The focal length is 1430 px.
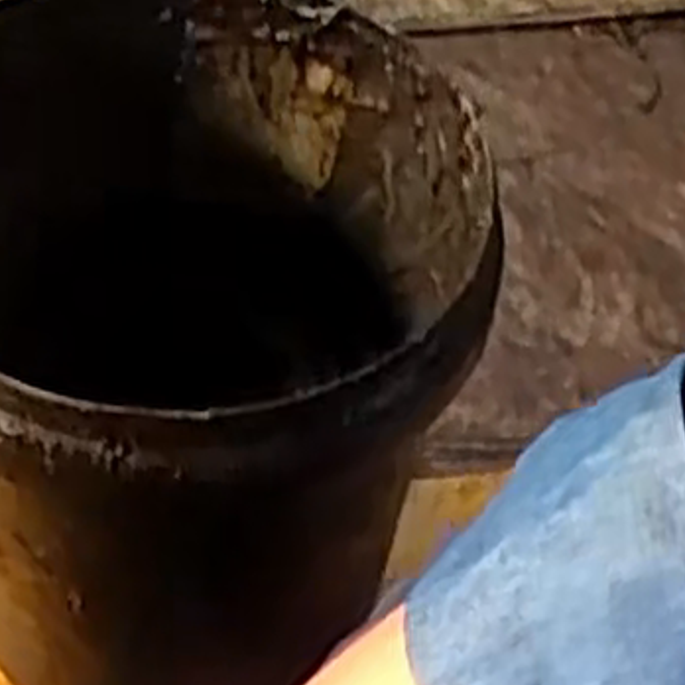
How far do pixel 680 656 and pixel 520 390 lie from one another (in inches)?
26.11

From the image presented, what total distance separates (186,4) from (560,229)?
0.385 meters

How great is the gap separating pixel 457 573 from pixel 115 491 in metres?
0.284

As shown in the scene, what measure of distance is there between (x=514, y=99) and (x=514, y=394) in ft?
0.795

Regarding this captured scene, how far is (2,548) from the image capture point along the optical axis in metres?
0.669

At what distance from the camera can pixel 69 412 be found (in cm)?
54.5

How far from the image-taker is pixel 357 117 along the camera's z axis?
71.4 centimetres

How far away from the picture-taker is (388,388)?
1.875 ft

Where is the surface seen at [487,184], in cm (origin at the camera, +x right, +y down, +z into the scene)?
(6.5, -7.2, 64.6)

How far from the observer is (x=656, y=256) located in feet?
3.303

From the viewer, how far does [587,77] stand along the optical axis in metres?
1.070

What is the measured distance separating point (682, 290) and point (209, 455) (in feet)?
1.741

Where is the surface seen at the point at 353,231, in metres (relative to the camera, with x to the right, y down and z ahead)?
(0.006, -0.059, 0.759)

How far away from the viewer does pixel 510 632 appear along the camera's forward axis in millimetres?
292

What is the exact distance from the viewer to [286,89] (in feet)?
2.372

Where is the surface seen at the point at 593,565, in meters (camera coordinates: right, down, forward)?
(0.050, 0.044, 0.286)

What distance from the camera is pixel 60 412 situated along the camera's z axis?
546 mm

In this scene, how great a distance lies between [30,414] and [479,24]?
61.1cm
